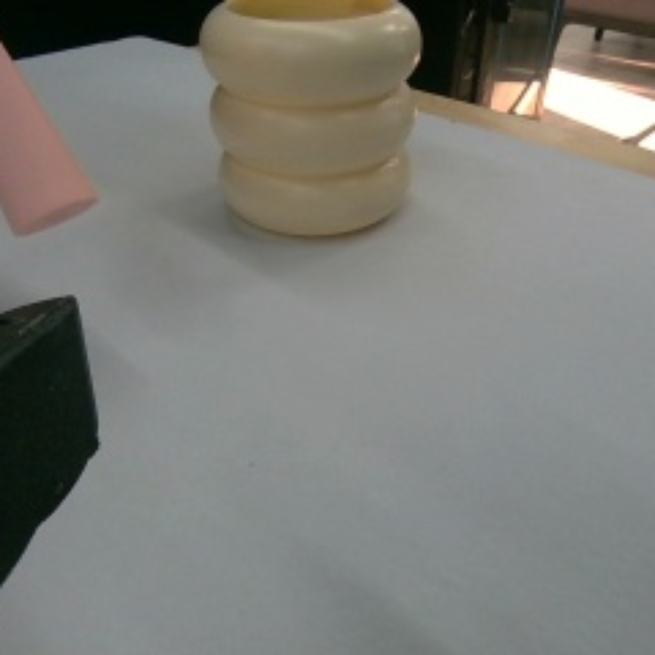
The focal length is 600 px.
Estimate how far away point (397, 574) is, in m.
0.160
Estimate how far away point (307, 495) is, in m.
0.180
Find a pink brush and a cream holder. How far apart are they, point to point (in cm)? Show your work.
Pink brush: pixel (45, 189), depth ≈ 19.1 cm
Cream holder: pixel (312, 107), depth ≈ 26.1 cm
Offset across the image ≈ 9.8 cm
Depth offset = 26.1 - 19.1 = 7.0 cm
Straight-line distance = √(offset across the image² + depth offset²) = √(9.8² + 7.0²) = 12.0 cm
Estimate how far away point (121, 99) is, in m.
0.473
